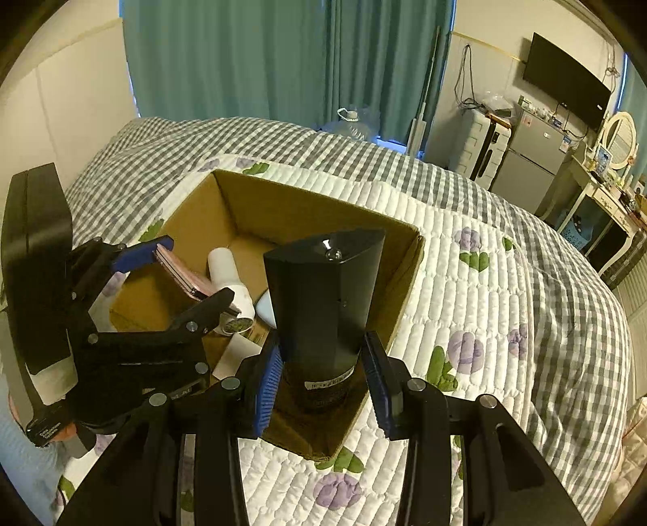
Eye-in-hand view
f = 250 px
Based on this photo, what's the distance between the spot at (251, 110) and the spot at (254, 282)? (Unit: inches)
Around 51 inches.
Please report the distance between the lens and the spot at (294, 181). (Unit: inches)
It's roughly 14 inches from the lens.
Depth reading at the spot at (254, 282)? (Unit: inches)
About 11 inches.
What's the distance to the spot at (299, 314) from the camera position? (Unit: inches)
The camera is 4 inches from the spot at (299, 314).
